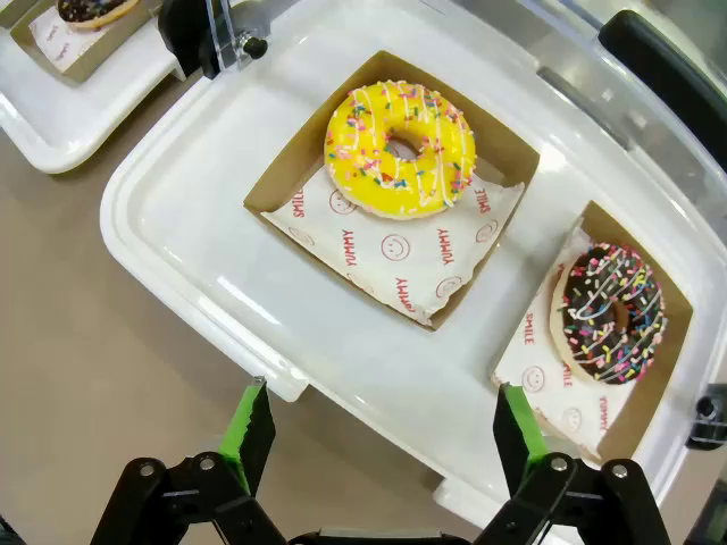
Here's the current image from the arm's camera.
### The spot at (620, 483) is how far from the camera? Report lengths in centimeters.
It's roughly 7.8 cm from the lens.

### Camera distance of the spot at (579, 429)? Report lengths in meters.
Depth: 0.252 m.

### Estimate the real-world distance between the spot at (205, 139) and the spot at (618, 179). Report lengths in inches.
Somewhere around 12.4 in.

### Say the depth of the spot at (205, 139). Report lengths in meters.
Estimated at 0.249 m.

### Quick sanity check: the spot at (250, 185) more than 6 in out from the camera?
Yes.

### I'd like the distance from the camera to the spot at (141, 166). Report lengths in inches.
It's about 9.1 in away.

